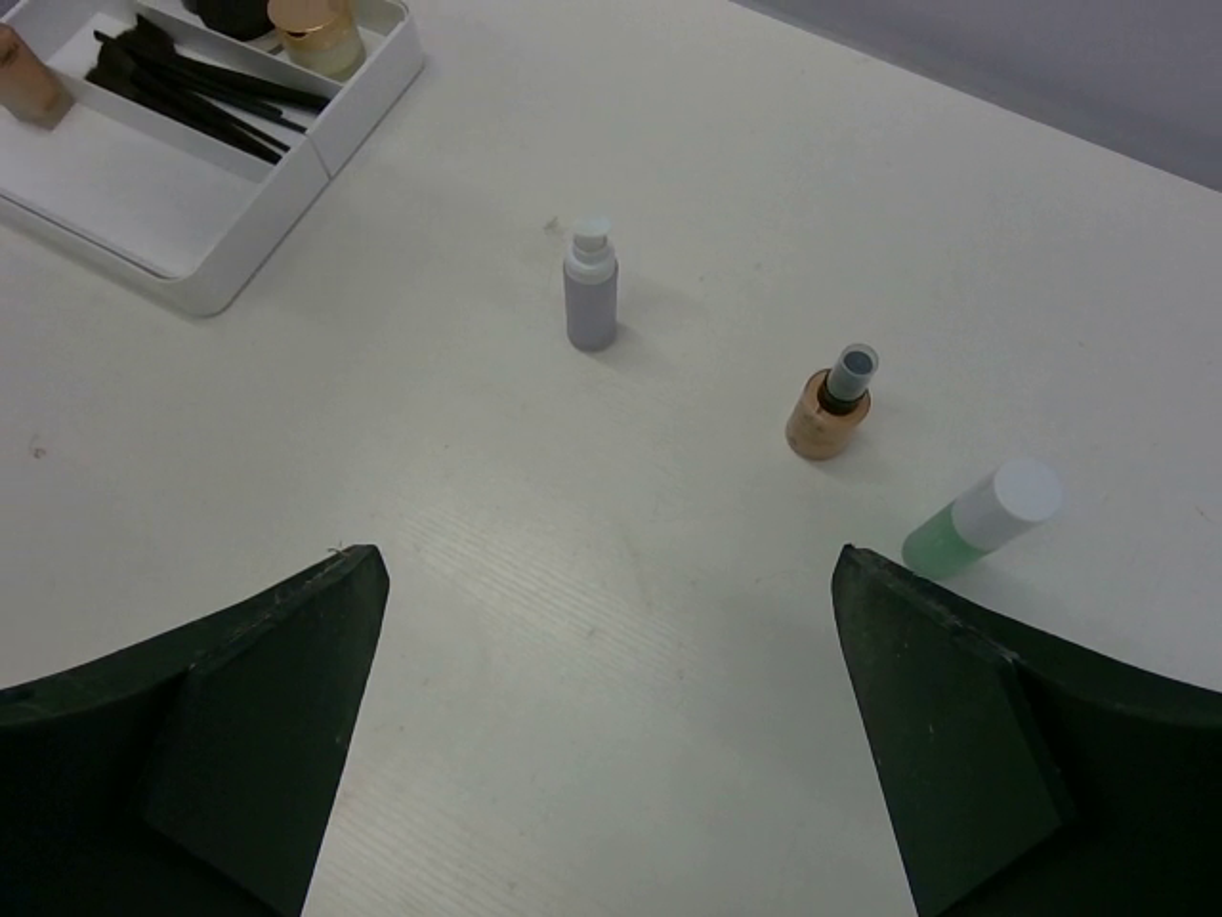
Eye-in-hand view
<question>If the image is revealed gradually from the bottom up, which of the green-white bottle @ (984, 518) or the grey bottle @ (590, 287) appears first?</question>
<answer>The green-white bottle.</answer>
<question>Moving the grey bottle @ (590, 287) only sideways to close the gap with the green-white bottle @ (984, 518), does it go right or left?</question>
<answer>Right.</answer>
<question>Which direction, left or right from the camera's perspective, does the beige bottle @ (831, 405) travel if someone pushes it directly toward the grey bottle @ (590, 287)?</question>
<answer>Left.</answer>
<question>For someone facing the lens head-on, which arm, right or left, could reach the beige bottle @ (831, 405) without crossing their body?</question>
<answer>Left.</answer>
